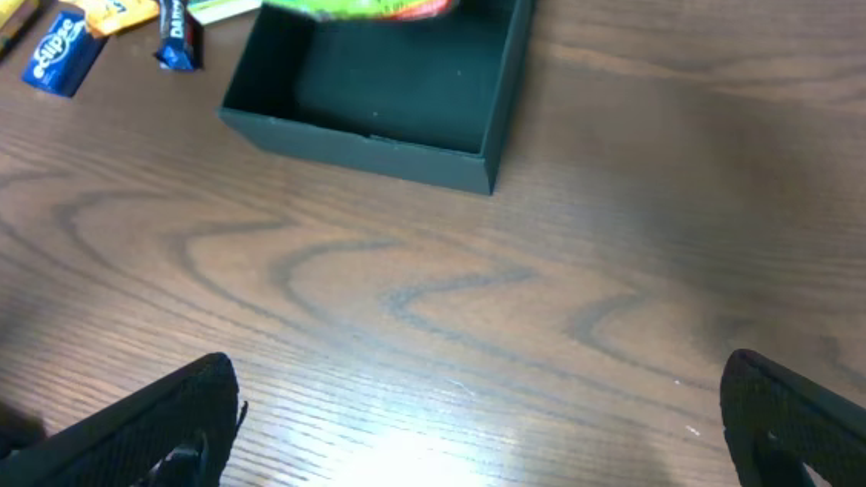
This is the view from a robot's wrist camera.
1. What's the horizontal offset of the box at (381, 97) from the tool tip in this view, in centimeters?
8.0 cm left
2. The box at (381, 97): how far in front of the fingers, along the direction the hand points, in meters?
Around 0.360 m
